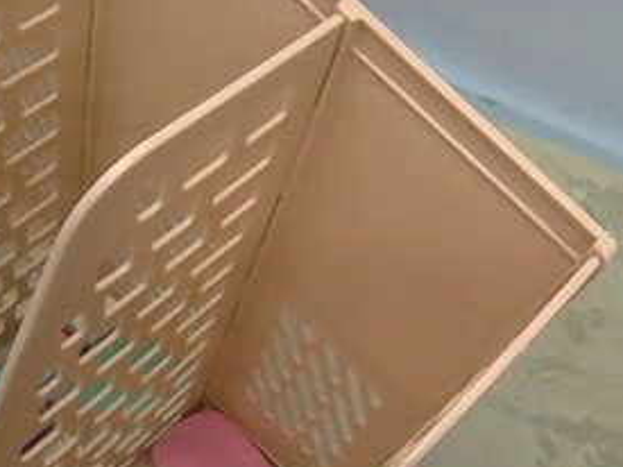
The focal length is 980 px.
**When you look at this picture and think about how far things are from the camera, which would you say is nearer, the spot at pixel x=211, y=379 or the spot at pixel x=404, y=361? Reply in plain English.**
It looks like the spot at pixel x=404, y=361 is nearer.

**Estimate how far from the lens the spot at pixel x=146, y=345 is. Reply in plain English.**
Approximately 12.0 inches.

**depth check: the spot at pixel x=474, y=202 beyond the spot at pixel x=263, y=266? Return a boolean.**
false

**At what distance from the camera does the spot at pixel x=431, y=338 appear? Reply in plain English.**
Looks like 11.2 inches.

